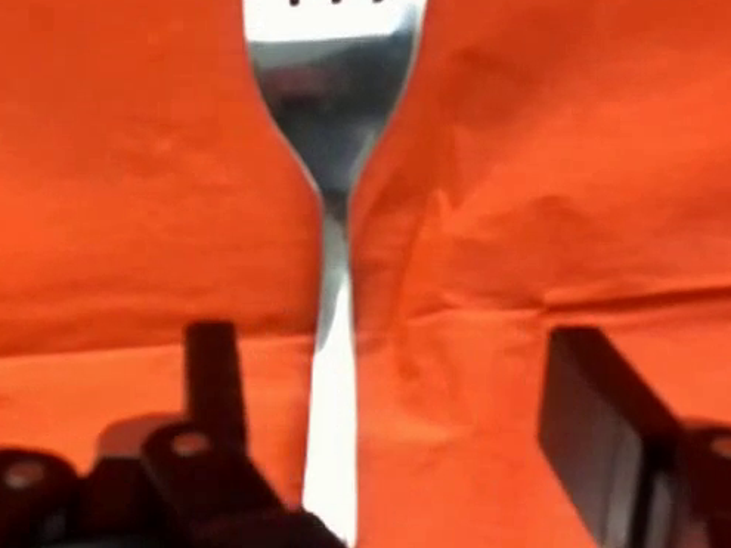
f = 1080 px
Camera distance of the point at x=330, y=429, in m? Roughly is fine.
0.20
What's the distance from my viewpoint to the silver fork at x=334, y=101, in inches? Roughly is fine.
7
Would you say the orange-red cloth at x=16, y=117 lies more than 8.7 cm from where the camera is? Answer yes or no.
yes
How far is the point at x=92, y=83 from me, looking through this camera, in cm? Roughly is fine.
16
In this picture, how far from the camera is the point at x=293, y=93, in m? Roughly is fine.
0.17
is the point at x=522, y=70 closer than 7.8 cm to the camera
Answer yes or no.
no
